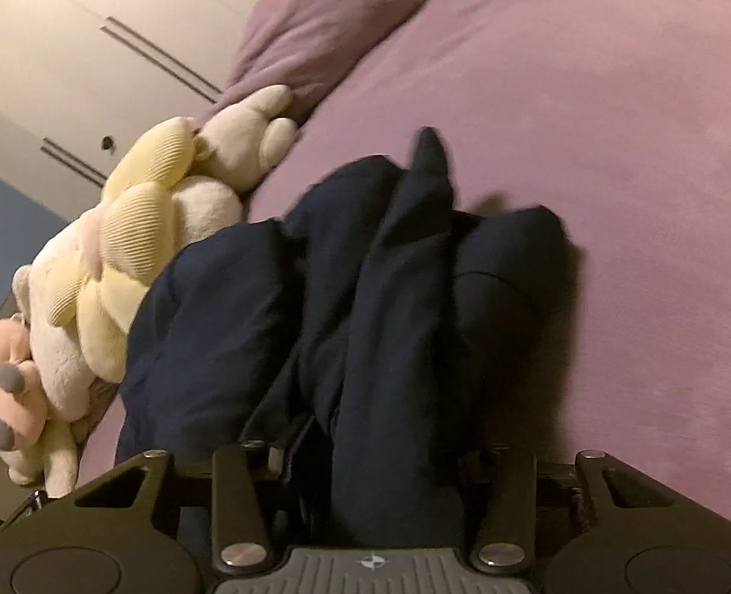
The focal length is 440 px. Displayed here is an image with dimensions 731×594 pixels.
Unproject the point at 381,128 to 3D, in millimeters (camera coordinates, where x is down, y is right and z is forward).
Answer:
(-174, 16, 427)

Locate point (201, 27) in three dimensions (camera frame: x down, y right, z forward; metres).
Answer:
(-1.293, -0.776, 1.677)

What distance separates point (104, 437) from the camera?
85.3 cm

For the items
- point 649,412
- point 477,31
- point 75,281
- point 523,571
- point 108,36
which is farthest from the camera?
point 108,36

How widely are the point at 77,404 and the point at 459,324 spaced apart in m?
1.166

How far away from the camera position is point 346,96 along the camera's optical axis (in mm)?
608

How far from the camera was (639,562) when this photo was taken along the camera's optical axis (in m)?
0.045

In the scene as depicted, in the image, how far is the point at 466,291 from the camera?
0.428 feet

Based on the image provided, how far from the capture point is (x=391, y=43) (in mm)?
583

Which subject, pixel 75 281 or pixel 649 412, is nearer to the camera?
pixel 649 412

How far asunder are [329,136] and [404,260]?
48.1 cm

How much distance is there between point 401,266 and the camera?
0.430ft

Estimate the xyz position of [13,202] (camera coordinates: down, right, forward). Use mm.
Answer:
(-614, -2130, 1951)

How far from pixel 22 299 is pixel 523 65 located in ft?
4.379

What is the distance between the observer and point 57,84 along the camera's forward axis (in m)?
1.693

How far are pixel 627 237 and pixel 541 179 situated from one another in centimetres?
7.1

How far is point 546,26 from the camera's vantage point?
0.285 meters

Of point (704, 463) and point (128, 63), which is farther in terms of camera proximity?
point (128, 63)

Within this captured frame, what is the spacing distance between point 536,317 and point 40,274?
1252 mm

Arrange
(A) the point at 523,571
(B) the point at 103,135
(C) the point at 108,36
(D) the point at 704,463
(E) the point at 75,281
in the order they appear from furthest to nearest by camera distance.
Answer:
1. (B) the point at 103,135
2. (C) the point at 108,36
3. (E) the point at 75,281
4. (D) the point at 704,463
5. (A) the point at 523,571

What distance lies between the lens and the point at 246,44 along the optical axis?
74.7cm

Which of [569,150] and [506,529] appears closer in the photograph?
[506,529]

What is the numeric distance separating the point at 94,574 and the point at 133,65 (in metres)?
2.373
